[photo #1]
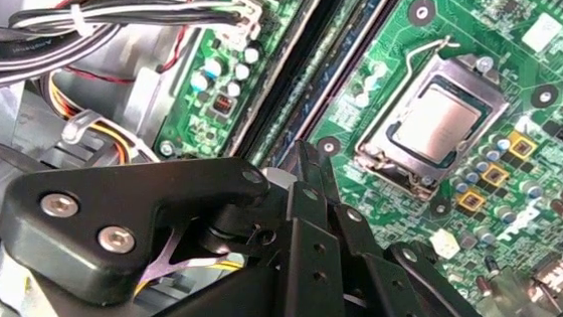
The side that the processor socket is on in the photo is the right.
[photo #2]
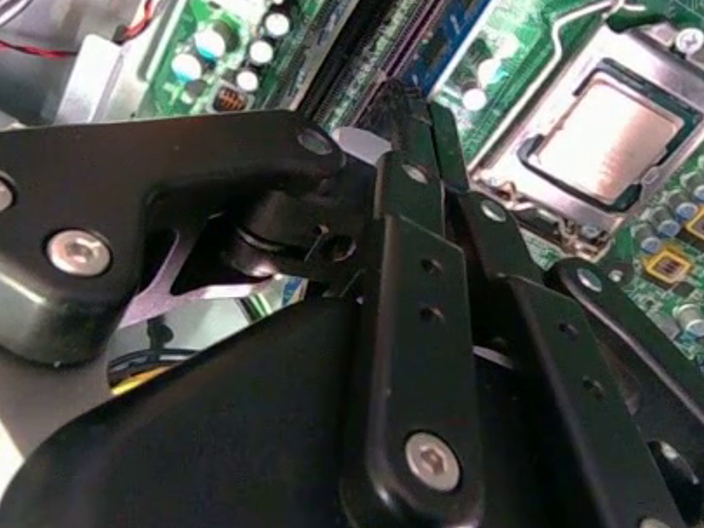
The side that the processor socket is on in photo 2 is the right.
